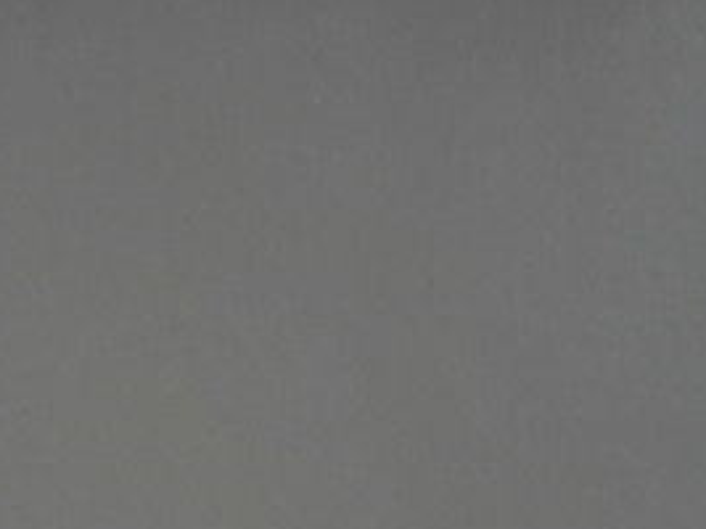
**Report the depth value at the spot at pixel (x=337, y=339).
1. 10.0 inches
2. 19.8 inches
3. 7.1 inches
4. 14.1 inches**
4

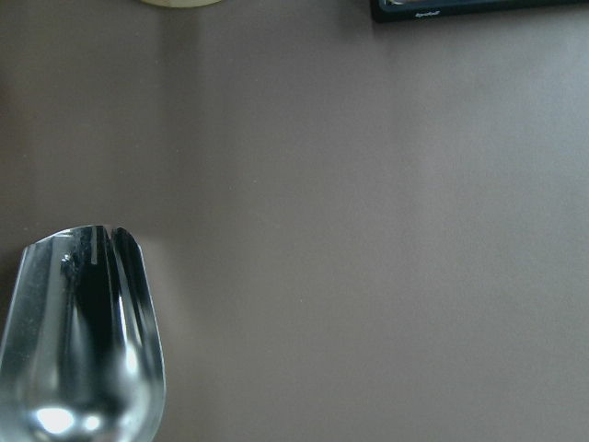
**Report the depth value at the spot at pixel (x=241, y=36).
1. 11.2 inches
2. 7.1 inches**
1

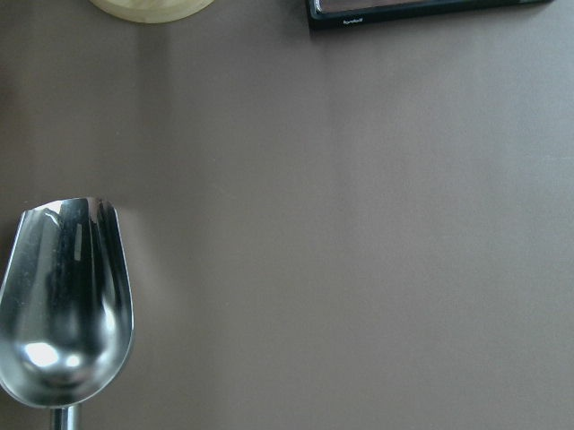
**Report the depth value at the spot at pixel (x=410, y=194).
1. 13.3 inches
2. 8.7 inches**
1

